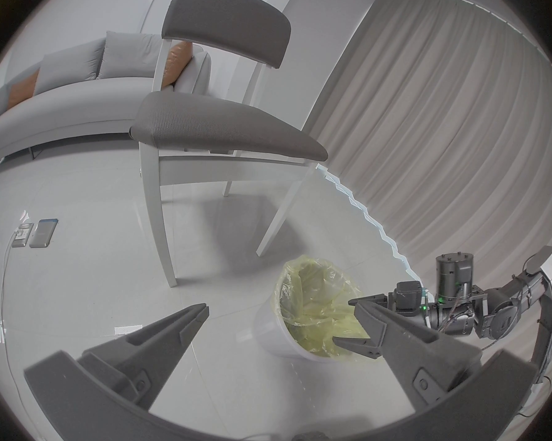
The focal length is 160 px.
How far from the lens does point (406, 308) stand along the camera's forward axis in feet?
0.549

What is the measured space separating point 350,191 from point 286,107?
1.212 meters

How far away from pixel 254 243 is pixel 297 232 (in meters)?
0.260

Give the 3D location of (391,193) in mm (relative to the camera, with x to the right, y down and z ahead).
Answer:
(978, -238, 1178)

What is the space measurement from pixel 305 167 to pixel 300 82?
173.5 cm

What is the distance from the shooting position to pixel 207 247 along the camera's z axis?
0.552m

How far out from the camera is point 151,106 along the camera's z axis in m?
0.189

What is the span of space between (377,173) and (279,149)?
1384 mm

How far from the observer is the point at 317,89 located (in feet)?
5.142

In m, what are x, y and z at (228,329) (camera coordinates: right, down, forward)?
(-0.135, 0.310, 0.390)

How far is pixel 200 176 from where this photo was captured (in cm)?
23.5

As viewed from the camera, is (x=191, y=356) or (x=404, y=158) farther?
(x=404, y=158)

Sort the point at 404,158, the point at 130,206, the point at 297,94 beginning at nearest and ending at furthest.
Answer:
the point at 130,206 < the point at 404,158 < the point at 297,94

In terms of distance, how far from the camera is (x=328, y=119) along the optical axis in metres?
1.641

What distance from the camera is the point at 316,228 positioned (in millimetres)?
910

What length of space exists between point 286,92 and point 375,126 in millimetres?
1009

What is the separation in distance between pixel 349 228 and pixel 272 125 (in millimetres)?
955

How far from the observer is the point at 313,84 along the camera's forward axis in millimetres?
1488

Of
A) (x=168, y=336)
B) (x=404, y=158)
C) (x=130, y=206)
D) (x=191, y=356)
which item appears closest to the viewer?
(x=168, y=336)

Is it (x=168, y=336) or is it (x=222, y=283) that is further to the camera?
(x=222, y=283)

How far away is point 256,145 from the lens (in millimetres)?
224

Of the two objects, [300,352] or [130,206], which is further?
[130,206]

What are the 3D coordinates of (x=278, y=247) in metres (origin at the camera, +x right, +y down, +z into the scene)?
(0.012, 0.116, 0.693)
